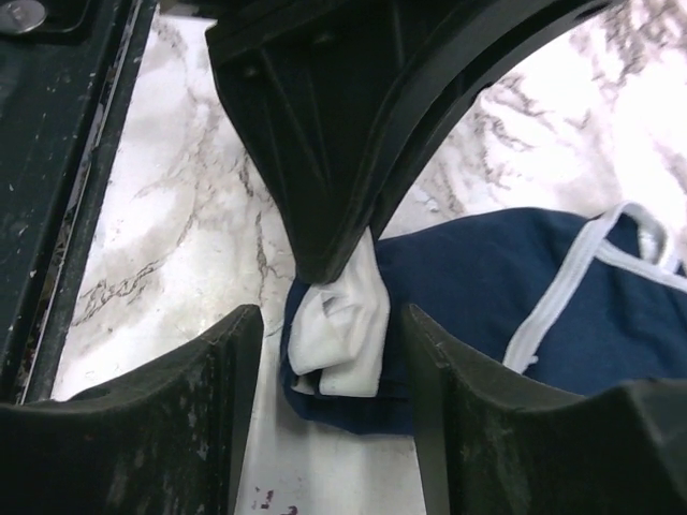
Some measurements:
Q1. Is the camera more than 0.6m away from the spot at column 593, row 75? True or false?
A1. False

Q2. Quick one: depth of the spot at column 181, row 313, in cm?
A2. 18

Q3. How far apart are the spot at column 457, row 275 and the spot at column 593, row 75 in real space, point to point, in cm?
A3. 17

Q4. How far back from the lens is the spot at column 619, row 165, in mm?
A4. 222

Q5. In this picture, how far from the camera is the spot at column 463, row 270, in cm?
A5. 17

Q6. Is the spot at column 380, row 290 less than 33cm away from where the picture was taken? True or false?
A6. True

